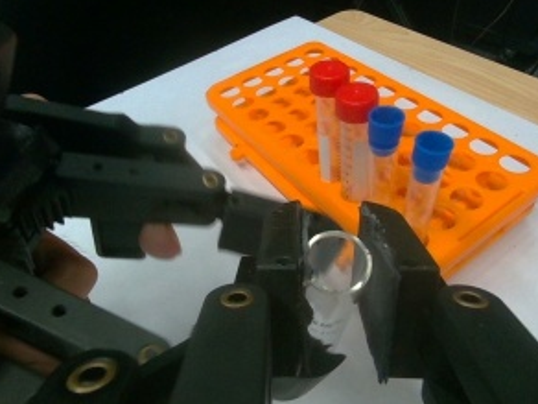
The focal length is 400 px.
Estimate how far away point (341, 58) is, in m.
0.351
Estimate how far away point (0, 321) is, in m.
0.089
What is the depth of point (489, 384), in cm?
4.9
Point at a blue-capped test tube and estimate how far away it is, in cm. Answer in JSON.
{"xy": [433, 146], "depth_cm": 16.6}
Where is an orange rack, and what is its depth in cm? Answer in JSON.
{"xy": [498, 178], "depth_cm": 24.0}
